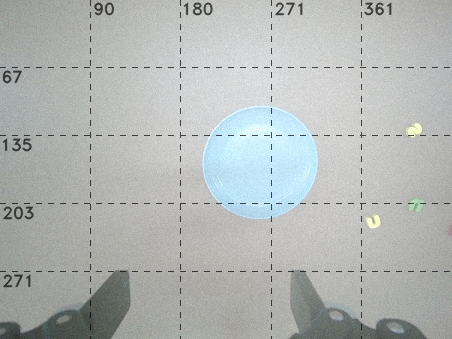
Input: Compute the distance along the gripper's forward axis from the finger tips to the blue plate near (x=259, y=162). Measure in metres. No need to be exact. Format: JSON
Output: {"answer_m": 0.33}
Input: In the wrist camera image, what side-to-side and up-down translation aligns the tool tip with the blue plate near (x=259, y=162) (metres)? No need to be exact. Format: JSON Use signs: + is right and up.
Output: {"right_m": 0.07, "up_m": 0.05}
